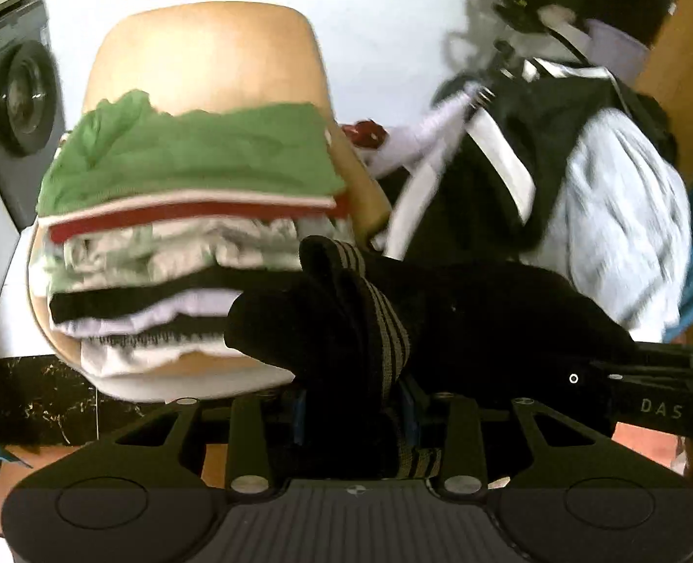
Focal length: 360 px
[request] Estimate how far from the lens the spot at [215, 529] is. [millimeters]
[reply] From where the picture was taken, the spot at [215, 529] is about 46 millimetres away.
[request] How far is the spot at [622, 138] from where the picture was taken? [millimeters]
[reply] From where the picture was taken, the spot at [622, 138] is about 393 millimetres away.
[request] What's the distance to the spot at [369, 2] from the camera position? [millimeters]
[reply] Looking through the camera, the spot at [369, 2] is about 1242 millimetres away.
